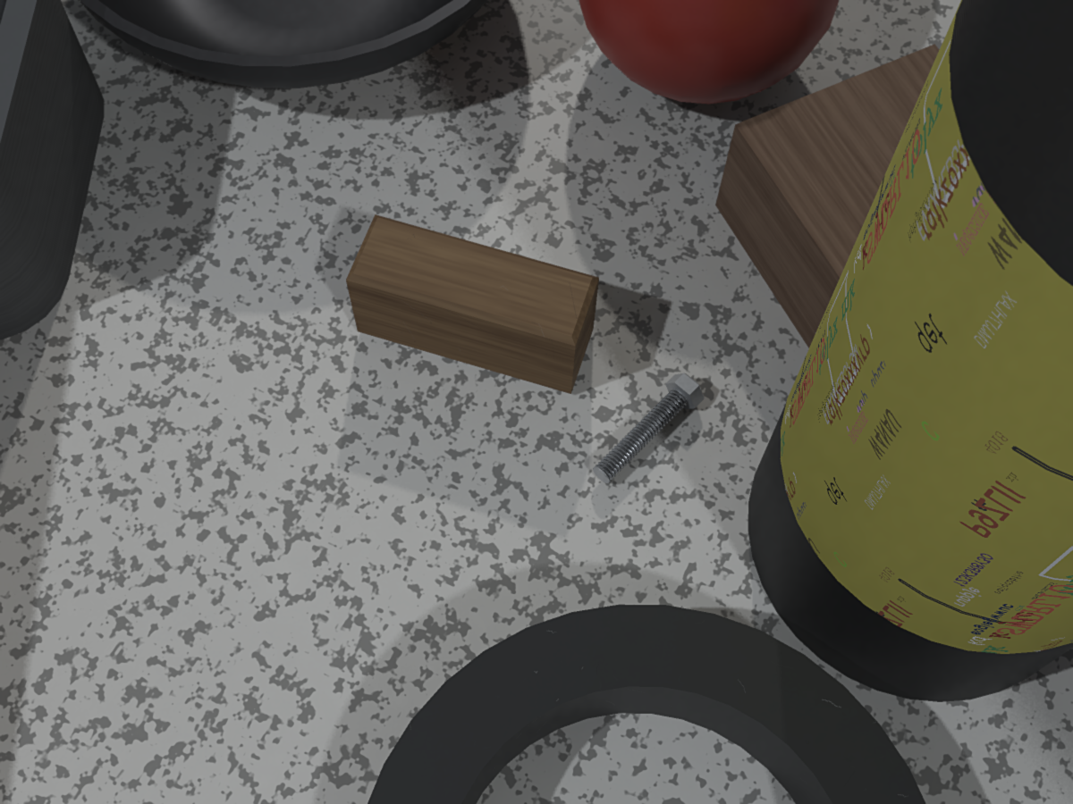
How far from the camera would you say the block at pixel [473, 303] is in millimetres? Answer: Roughly 284 mm.
Measure the bolt at pixel [651, 424] to the block at pixel [473, 303], straight line. Measure in millimetres. Answer: Roughly 49 mm.
what is distance between the spot at [864, 605] and the spot at [1047, 628]
Measure in millimetres. Answer: Roughly 33 mm.
Which is farther out, the spot at [731, 707] or the bolt at pixel [651, 424]? Answer: The bolt at pixel [651, 424].
What's the depth to the spot at [989, 530] in millimetres? Answer: Roughly 194 mm.
What's the 3D distance the spot at [831, 622] to the spot at [989, 530] in millimetres? Answer: Roughly 71 mm.
How far are the spot at [624, 607] and the spot at [800, 764] from each other in millimetres? Answer: Roughly 44 mm.
Camera-to-spot at [624, 607] range in millimetres? Answer: Roughly 258 mm.
